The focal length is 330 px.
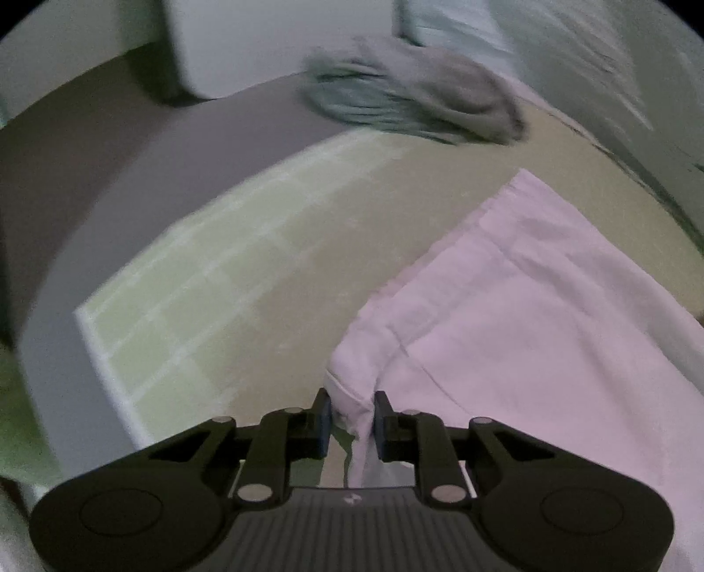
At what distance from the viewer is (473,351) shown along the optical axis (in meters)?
0.169

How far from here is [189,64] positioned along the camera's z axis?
0.273 metres

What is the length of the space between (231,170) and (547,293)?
259 mm

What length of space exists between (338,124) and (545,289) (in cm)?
24.1

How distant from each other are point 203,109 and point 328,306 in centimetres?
30.7

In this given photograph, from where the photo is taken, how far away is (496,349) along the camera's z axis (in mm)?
171

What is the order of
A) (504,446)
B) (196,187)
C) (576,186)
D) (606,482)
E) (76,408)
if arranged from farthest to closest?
(576,186) > (196,187) > (76,408) > (504,446) > (606,482)

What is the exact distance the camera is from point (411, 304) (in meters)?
0.172

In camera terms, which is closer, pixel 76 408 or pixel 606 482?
pixel 606 482

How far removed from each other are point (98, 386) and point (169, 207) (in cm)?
14.7

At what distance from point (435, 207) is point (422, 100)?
124mm

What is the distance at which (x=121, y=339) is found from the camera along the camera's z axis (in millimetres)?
171

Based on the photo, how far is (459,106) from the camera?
26.6 centimetres

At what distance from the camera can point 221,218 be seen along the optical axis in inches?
8.62

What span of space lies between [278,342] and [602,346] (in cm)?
20.6

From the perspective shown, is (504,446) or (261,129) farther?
(261,129)

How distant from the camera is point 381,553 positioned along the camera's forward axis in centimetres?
4.4

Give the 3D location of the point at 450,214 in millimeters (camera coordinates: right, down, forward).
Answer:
(75, -76, 232)

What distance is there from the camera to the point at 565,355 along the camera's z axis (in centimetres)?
17.1

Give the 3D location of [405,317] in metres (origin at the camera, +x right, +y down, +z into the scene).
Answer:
(0.028, 0.001, 0.168)

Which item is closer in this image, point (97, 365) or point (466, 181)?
point (97, 365)

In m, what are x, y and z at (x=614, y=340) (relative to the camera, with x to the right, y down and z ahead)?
(0.180, 0.016, 0.172)

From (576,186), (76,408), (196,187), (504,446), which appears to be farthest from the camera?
(576,186)
